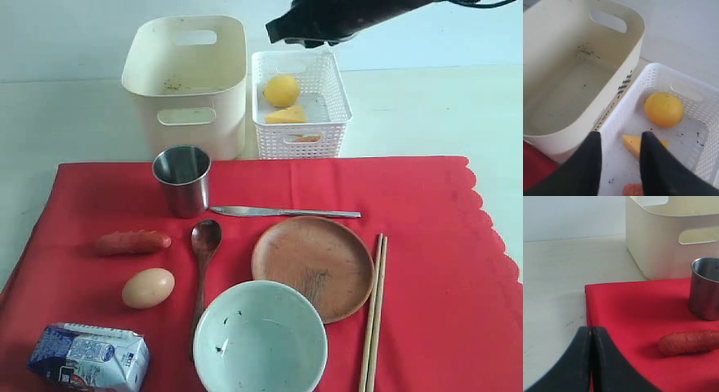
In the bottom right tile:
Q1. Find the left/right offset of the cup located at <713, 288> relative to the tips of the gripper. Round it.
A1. Right: 0.18 meters.

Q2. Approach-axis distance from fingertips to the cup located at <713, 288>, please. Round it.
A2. 0.22 meters.

